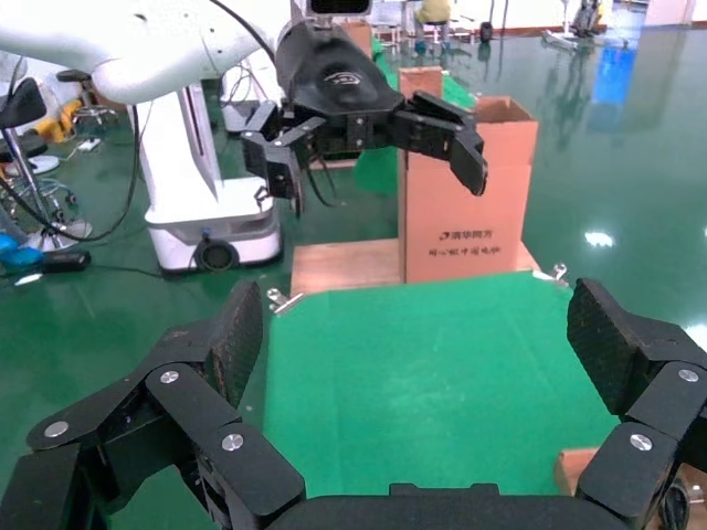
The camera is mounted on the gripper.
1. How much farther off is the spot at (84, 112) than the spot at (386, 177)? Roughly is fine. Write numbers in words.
two hundred one centimetres
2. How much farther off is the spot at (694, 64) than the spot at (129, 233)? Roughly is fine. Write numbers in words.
two hundred nineteen centimetres
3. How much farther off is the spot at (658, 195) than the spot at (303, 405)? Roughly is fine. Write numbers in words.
one hundred ninety-six centimetres
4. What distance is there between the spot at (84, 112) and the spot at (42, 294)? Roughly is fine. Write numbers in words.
two hundred fifty-nine centimetres
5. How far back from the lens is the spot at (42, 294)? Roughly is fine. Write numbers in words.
two hundred twenty-nine centimetres
